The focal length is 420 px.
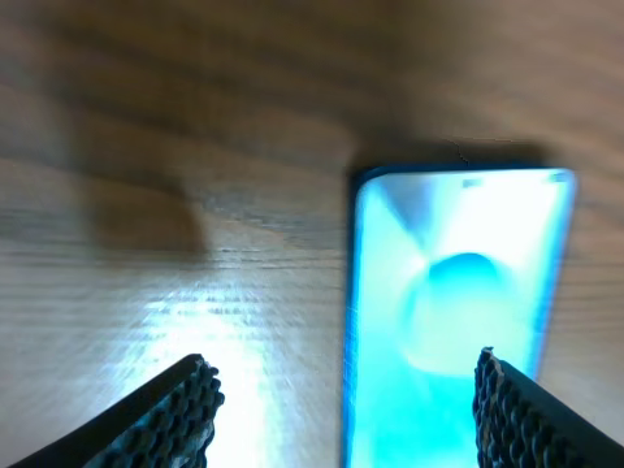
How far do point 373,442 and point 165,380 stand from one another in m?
0.084

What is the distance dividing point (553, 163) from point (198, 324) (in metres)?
0.117

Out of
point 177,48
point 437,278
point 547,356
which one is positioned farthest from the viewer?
point 547,356

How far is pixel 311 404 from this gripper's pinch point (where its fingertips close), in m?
0.044

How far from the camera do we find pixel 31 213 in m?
0.096

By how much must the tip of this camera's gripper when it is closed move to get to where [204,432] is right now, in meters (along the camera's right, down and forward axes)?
(-0.033, 0.013, 0.007)

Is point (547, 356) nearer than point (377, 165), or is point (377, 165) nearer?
point (377, 165)

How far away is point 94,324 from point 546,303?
143 millimetres

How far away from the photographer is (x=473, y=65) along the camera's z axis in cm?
11.0

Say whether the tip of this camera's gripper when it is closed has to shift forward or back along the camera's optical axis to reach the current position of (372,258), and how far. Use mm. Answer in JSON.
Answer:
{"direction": "forward", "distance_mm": 19}

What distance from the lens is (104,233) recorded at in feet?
0.332

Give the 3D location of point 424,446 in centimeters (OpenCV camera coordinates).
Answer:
(3.9, 7.4, 14.3)

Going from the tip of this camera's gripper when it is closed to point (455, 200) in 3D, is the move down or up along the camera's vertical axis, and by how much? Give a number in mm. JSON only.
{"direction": "up", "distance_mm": 43}

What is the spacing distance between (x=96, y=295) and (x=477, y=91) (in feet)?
0.366

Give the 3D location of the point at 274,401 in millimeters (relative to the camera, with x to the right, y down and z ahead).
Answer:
(-11, 51, 129)

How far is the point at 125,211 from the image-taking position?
0.331 ft

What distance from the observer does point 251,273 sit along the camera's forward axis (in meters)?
0.114

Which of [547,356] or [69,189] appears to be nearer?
[69,189]

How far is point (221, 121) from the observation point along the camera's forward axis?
0.327ft

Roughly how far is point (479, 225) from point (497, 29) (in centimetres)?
5.3

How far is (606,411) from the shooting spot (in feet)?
0.588

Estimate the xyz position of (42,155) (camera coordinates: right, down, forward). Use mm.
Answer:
(-56, -16, 93)

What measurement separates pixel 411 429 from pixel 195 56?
12.8 centimetres

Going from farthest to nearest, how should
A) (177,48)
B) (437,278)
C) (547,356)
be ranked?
(547,356) → (437,278) → (177,48)

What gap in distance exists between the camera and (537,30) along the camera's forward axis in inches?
4.39

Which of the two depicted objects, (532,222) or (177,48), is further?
(532,222)

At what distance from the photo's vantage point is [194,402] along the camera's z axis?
0.312ft
